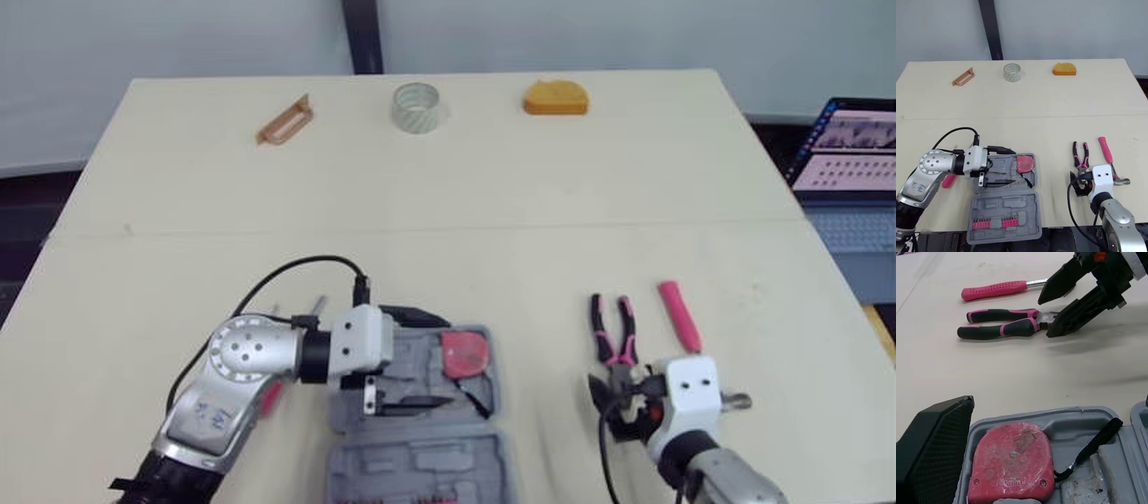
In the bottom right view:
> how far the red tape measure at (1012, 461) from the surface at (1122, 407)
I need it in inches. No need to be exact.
around 4 in
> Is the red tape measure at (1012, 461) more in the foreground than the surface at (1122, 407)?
yes
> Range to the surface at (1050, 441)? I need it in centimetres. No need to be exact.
around 21 cm
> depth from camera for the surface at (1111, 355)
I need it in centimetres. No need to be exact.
around 27 cm
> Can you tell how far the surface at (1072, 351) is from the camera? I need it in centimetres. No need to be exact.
around 29 cm
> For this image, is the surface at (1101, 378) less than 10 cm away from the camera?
no
